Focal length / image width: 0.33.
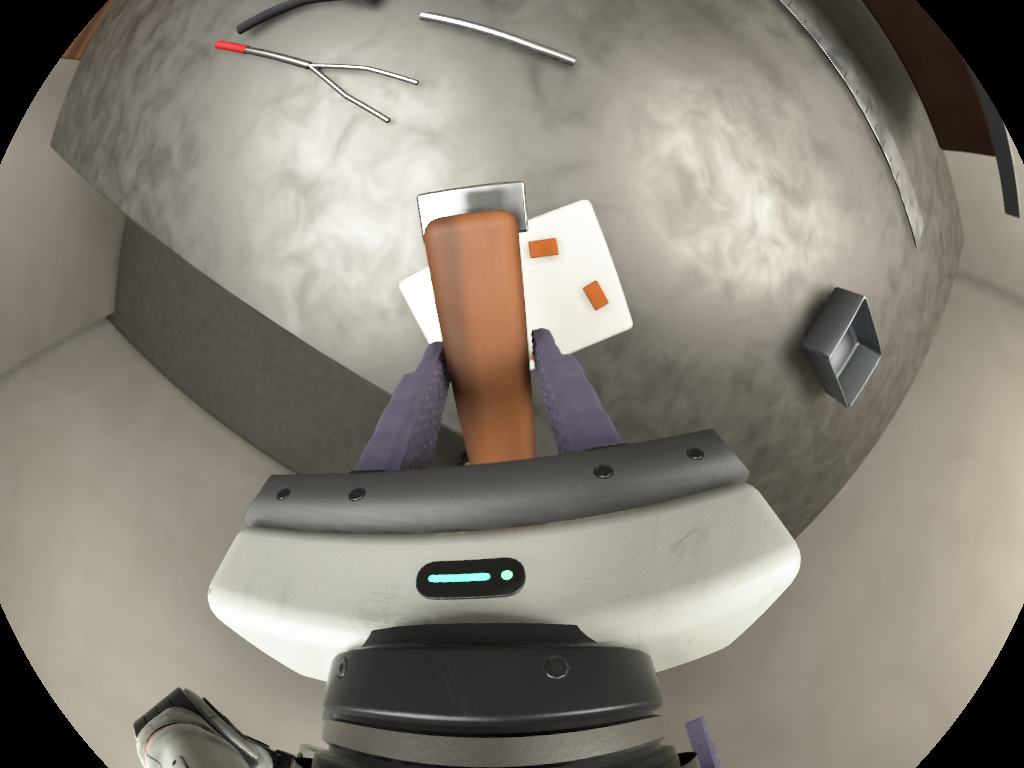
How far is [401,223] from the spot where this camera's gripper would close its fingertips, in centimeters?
18.0

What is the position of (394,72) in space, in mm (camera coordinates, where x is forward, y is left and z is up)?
(213, 115, 304)

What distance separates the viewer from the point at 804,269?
12.21 inches

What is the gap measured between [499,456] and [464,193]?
0.156 meters

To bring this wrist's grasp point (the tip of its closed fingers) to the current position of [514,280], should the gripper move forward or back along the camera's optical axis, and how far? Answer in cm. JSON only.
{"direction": "back", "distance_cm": 5.5}

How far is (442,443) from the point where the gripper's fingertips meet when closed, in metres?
1.201

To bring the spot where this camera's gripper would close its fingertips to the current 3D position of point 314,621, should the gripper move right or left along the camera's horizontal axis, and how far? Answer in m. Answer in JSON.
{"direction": "left", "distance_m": 0.022}

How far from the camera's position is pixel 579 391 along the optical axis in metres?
0.127

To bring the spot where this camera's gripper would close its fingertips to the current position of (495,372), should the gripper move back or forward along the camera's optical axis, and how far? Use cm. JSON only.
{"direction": "back", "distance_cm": 3.1}

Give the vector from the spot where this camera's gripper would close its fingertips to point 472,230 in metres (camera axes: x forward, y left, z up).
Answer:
(-0.069, 0.004, 0.049)

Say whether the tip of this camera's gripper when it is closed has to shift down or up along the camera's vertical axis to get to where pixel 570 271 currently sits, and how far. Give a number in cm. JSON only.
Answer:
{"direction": "up", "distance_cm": 8.6}

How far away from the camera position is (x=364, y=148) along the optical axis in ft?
0.810

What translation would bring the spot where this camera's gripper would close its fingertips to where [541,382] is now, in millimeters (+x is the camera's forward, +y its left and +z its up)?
(-30, -29, -19)

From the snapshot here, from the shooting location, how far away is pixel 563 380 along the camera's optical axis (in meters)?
0.136

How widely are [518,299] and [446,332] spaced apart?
39 mm

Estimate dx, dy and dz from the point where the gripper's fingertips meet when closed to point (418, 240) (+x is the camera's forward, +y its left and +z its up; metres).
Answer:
(0.085, 0.076, 0.118)

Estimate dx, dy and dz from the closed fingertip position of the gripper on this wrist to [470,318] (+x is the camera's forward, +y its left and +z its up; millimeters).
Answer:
(-47, 7, 12)

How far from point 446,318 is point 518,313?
35 millimetres

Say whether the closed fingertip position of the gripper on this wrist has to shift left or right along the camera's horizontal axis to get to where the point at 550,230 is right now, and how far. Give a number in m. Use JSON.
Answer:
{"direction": "right", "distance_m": 0.048}

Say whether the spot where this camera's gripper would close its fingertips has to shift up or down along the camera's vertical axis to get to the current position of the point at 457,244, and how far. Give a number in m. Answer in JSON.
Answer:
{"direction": "up", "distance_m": 0.043}
